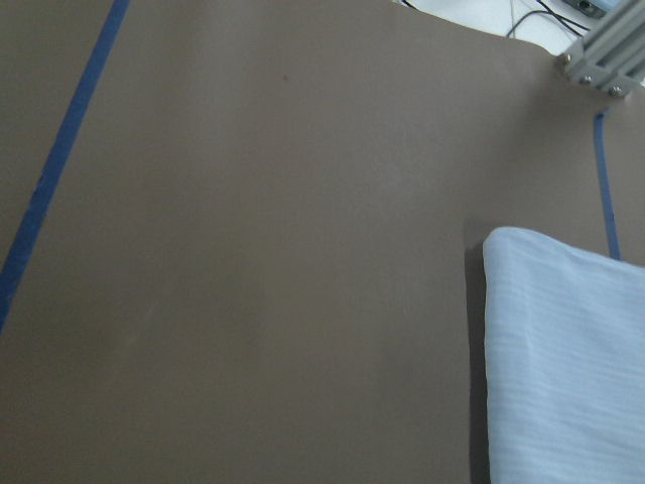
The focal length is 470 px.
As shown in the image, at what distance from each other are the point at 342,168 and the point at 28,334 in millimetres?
205

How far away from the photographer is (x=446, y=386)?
0.28 meters

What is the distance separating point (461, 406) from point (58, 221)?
25.1cm

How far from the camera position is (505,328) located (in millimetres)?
294

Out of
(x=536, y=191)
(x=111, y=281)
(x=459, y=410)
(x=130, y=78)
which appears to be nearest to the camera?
(x=111, y=281)

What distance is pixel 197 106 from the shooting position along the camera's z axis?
0.30 metres

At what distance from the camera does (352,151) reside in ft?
1.07

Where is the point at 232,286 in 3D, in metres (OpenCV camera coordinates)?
(-0.052, 0.024, 0.267)

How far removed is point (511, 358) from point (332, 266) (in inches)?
4.86

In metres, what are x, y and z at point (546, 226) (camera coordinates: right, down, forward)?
(0.168, -0.014, 0.352)

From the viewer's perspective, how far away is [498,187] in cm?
35.2

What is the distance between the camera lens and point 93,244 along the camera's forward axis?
10.00 inches

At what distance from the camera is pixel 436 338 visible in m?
0.29

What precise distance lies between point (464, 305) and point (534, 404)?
0.233 ft

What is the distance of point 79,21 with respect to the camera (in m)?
0.30

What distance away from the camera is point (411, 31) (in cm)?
38.9

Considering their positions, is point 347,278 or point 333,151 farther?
point 333,151

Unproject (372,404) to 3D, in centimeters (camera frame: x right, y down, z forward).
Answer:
(2.8, 9.0, 26.3)

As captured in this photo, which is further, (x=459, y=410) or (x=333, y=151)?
(x=333, y=151)

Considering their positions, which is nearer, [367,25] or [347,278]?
[347,278]

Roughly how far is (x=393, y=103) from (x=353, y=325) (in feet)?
0.58

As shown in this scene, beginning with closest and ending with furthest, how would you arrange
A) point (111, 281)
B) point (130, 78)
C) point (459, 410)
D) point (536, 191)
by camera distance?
1. point (111, 281)
2. point (459, 410)
3. point (130, 78)
4. point (536, 191)

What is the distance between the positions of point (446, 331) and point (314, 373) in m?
0.09
